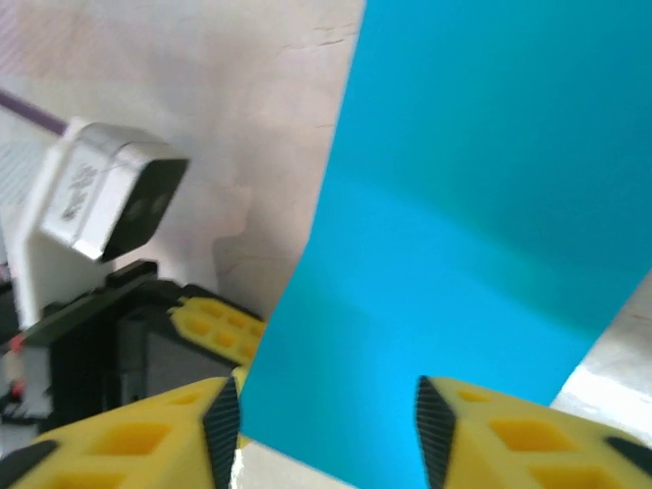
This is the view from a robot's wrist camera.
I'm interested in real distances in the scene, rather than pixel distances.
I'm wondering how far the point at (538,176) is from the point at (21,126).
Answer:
436 mm.
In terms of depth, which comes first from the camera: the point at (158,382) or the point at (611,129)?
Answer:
The point at (611,129).
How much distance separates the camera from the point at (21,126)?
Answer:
367 mm.
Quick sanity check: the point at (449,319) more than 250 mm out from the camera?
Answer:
No.
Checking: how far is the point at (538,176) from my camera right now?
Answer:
103 mm.
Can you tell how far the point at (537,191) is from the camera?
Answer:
104 mm.
